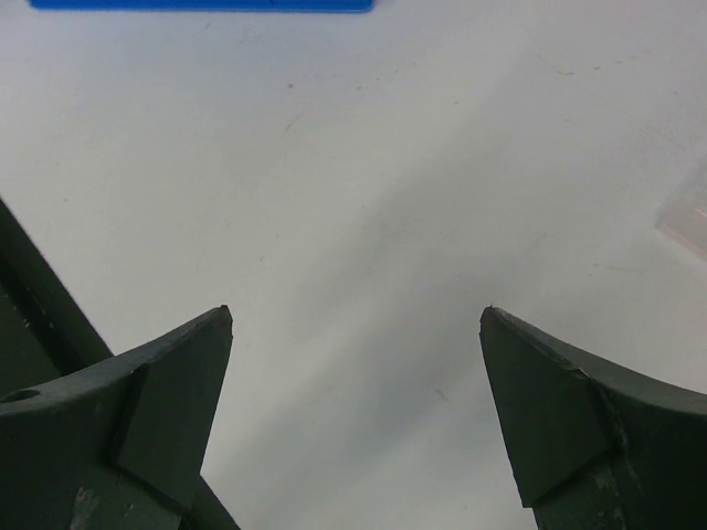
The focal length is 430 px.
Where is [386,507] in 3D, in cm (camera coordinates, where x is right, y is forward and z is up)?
(1.8, 28.2, -15.8)

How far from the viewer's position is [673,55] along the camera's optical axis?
0.31 meters

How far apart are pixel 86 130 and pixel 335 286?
0.888 feet

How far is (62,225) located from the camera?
1.201ft

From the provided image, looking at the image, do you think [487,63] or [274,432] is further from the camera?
[487,63]

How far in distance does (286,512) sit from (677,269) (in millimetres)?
307

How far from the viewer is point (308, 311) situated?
0.32m

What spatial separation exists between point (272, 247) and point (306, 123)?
0.10 metres

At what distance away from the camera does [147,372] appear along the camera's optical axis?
0.297 feet

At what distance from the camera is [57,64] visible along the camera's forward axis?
40.1 cm

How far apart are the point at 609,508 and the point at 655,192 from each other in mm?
282

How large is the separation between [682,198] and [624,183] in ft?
0.12

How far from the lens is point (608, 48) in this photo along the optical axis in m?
0.32

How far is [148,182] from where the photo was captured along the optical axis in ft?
1.18

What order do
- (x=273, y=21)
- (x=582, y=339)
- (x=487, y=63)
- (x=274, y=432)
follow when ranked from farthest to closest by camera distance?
(x=273, y=21) → (x=487, y=63) → (x=274, y=432) → (x=582, y=339)

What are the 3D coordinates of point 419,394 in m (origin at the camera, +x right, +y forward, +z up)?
(0.041, 0.292, -0.086)

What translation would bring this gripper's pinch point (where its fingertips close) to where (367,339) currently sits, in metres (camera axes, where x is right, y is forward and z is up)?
(0.007, 0.156, -0.034)

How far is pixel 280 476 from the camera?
0.30 m

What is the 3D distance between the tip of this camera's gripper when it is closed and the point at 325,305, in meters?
0.17

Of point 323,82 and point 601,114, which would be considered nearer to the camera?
point 601,114

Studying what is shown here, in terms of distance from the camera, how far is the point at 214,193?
0.35 meters

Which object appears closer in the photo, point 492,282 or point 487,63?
point 492,282

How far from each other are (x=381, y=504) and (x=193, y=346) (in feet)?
0.73

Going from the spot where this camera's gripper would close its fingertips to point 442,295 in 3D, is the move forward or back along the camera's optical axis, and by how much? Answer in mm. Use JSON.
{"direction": "forward", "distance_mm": 152}

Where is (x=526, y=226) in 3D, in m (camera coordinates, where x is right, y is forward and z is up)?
(0.117, 0.301, 0.029)

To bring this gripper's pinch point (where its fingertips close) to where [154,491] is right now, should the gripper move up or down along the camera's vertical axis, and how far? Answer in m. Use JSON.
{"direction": "down", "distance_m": 0.032}

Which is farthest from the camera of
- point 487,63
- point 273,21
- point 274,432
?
point 273,21
